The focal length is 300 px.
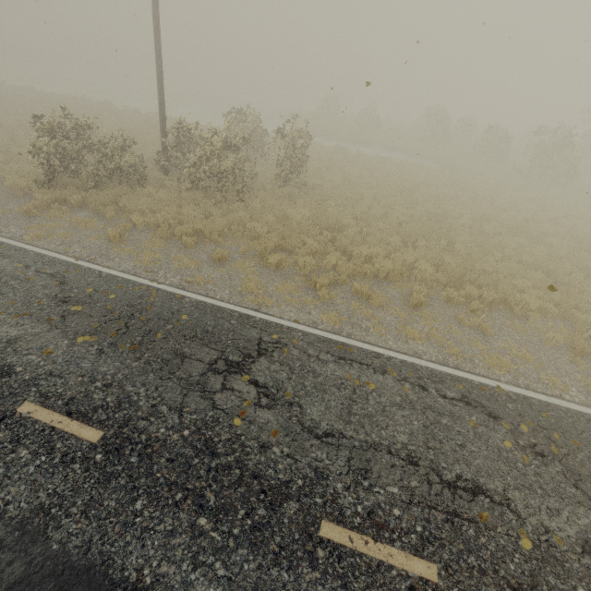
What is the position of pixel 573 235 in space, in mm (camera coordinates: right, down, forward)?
(12572, -2731, 13344)

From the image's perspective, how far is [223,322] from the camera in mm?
6793

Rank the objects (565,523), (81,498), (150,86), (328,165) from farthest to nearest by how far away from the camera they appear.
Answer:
(150,86) > (328,165) > (565,523) > (81,498)

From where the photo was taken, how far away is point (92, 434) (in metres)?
4.52

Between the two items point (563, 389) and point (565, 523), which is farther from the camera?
point (563, 389)

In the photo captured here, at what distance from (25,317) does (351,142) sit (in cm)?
2686

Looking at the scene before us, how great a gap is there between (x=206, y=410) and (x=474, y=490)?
438 cm

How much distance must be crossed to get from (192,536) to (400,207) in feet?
43.8

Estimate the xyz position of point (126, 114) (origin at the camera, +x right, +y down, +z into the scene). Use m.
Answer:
(-12.95, -13.87, 22.70)

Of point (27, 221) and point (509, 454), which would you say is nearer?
point (509, 454)

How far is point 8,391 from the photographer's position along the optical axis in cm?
491

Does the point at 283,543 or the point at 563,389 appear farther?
the point at 563,389

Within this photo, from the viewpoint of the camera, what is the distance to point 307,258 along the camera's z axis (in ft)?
28.8

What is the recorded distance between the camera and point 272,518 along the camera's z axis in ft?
12.9

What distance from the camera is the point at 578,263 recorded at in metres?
11.1

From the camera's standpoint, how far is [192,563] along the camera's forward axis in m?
3.53

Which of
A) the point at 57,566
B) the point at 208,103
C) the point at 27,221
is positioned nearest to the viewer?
the point at 57,566

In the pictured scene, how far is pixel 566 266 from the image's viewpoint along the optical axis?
10.6m

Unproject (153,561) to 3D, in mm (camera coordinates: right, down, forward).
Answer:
(-1681, 3159, 3504)

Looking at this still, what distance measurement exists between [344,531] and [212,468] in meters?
2.00

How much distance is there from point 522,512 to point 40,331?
353 inches

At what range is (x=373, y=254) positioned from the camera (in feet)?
32.1
